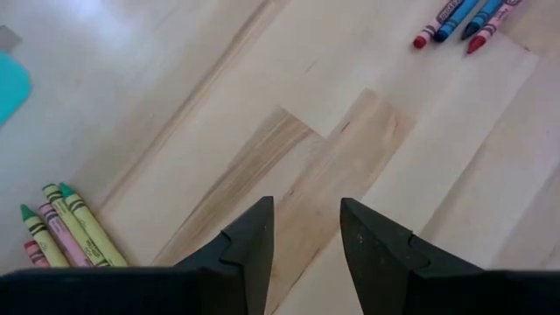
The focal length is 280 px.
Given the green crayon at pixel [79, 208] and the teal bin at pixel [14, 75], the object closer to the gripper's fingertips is the green crayon.
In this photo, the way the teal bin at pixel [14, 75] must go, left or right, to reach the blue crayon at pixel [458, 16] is right.
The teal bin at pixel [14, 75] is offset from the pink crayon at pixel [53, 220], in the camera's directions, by 4.3 cm to the left, 10.6 cm up and 1.7 cm forward.
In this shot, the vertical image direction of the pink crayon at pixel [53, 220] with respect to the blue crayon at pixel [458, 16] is down.
